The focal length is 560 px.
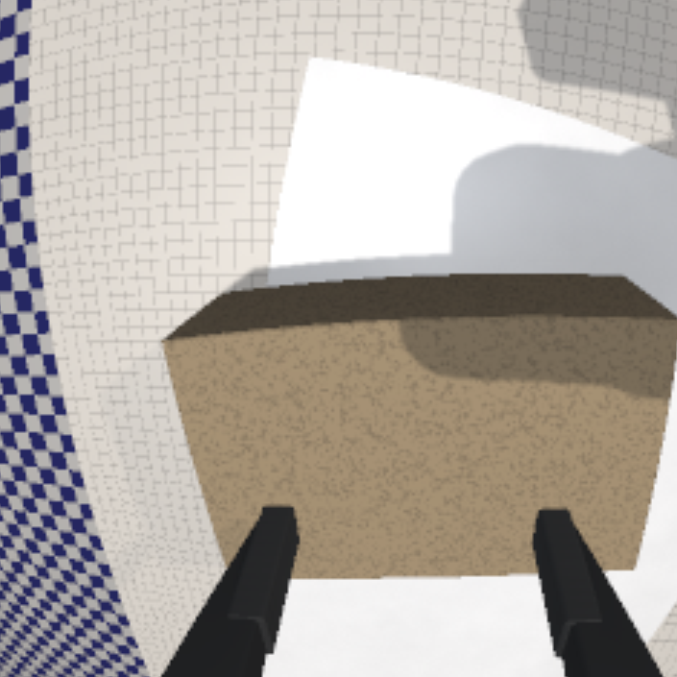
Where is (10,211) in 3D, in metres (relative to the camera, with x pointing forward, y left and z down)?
(0.955, 0.621, -0.277)

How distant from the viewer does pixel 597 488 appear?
18.9 centimetres

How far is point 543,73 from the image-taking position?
0.207 meters

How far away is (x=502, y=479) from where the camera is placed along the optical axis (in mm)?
194

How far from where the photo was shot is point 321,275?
0.818 ft

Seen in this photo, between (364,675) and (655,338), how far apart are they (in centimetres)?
29.8

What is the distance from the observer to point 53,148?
246 mm

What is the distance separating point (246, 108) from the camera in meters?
0.230

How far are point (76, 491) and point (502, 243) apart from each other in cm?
119.0

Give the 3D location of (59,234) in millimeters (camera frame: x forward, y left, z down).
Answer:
(260, 138, -58)

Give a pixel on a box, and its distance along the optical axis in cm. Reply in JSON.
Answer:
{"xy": [427, 416], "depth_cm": 19.0}

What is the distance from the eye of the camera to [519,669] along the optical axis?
0.313m

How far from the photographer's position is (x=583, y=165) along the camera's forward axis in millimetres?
216
